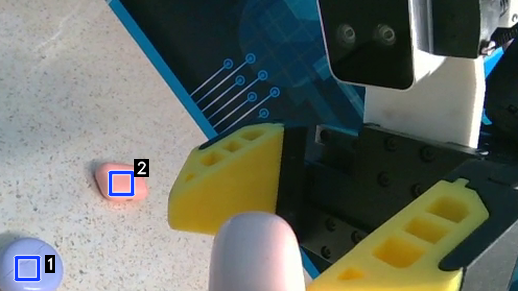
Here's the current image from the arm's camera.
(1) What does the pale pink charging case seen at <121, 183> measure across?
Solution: 55 mm
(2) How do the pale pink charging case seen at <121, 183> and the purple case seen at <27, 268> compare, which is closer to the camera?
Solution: the purple case
